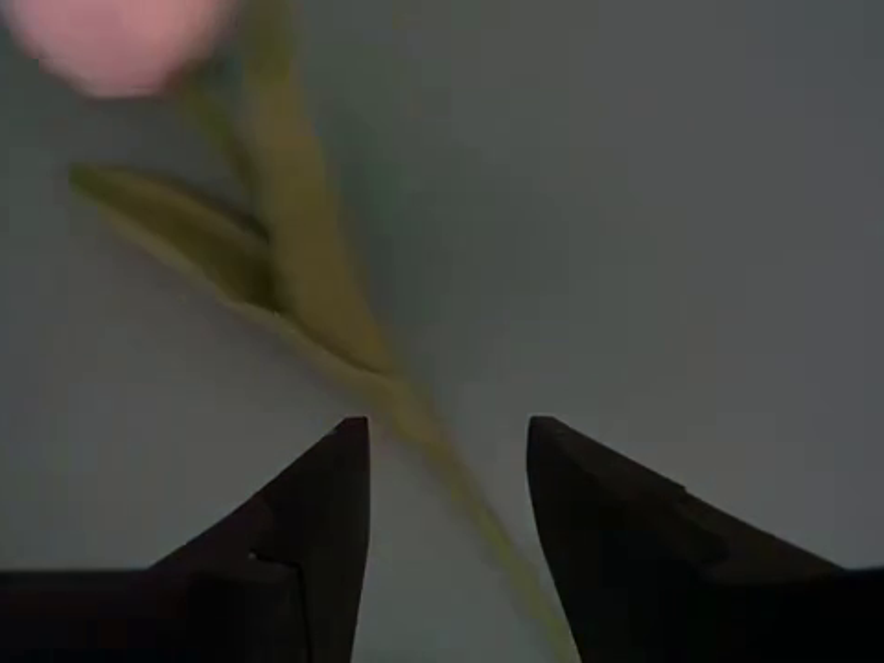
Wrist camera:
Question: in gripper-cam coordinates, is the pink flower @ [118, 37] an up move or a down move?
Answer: up

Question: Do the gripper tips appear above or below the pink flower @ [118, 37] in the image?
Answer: below

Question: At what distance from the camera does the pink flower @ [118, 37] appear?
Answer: approximately 11.7 centimeters

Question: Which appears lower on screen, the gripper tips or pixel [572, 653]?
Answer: pixel [572, 653]

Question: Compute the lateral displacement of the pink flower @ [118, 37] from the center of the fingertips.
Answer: left 6.5 centimeters

